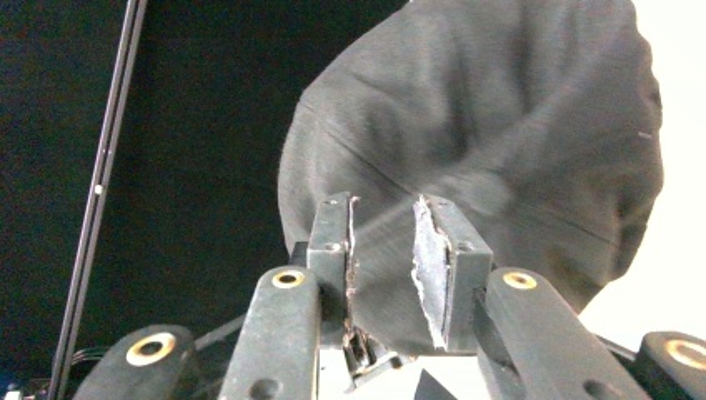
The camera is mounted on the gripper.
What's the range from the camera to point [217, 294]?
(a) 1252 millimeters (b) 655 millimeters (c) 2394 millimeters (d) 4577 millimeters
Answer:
a
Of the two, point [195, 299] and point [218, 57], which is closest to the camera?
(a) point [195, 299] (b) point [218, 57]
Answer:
b
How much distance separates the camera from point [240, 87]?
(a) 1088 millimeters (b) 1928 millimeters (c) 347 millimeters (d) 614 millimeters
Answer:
a
